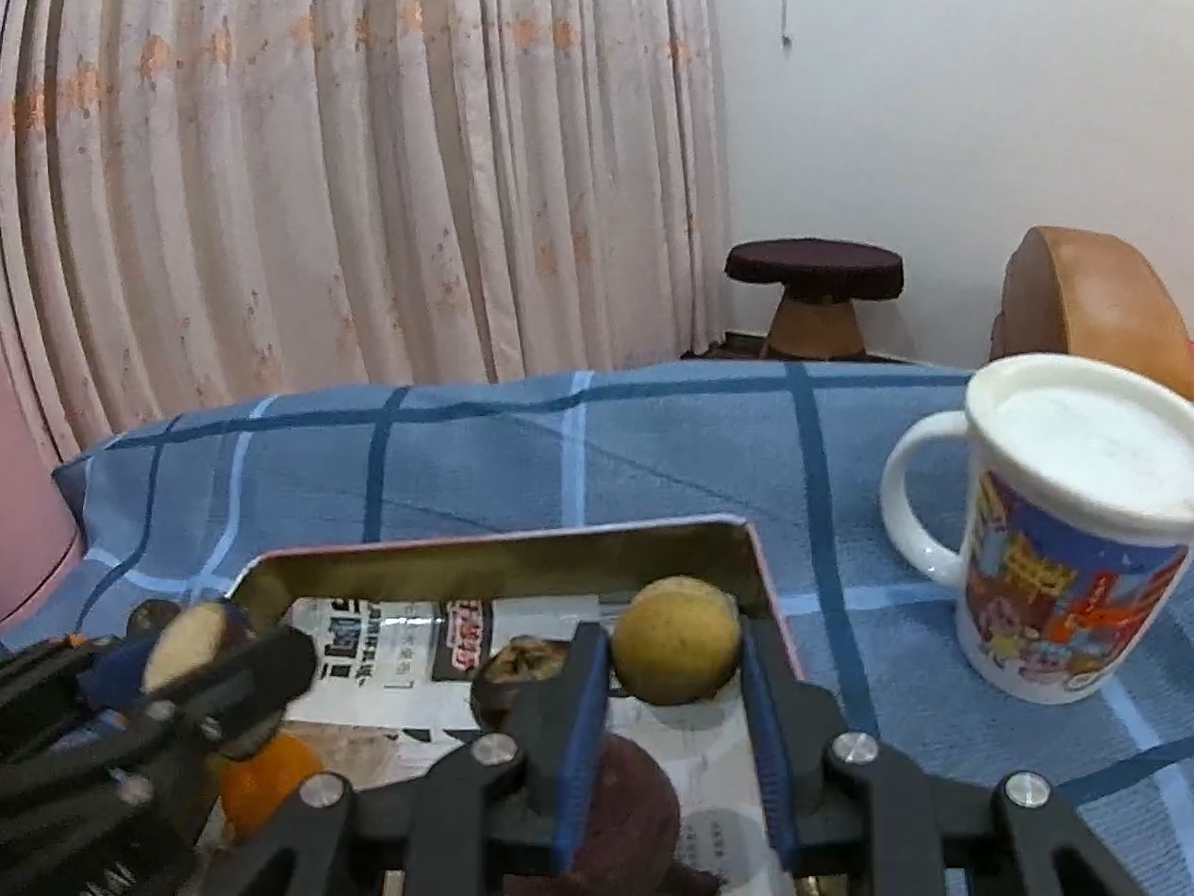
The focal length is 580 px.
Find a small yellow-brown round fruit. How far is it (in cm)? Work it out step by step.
Position in the image: (678, 640)
Edge pixels: (675, 576), (675, 705)
Size in the image = 705 − 576 = 129 px
Physical size ≈ 2.7 cm
Depth = focal length × physical size / size in the image = 580 × 2.7 / 129 = 12.1 cm
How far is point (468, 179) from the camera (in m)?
1.223
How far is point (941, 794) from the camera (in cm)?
6.8
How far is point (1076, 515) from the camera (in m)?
0.121
